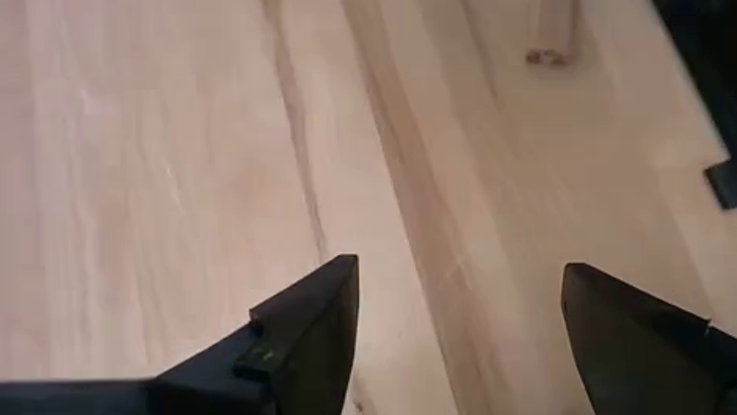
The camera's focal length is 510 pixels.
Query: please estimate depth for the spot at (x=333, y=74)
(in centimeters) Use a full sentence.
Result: The z-distance from the camera to the spot at (x=333, y=74) is 30 cm.
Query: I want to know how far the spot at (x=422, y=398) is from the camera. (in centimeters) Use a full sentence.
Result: The estimated depth of the spot at (x=422, y=398) from the camera is 24 cm.
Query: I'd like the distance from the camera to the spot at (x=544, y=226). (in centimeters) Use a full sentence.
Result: The camera depth at the spot at (x=544, y=226) is 26 cm.
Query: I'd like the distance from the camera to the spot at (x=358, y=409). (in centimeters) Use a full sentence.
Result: Judging by eye, the spot at (x=358, y=409) is 24 cm from the camera.
